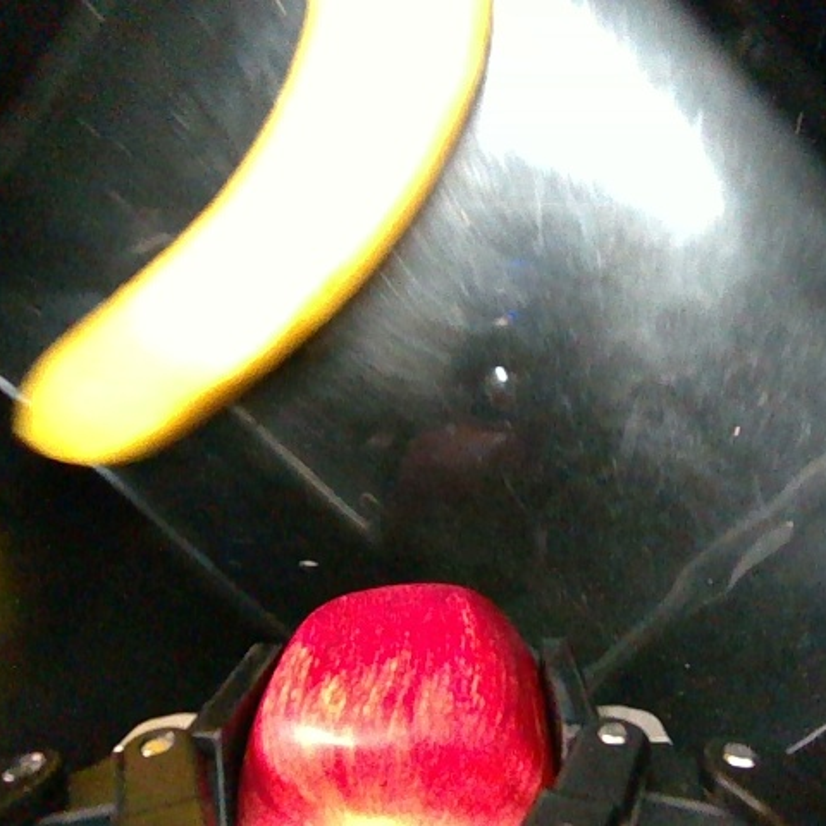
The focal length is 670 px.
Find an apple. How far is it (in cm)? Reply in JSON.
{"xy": [401, 713], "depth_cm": 10.9}
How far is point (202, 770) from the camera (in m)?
0.107
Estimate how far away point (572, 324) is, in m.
0.187
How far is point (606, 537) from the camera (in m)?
0.204
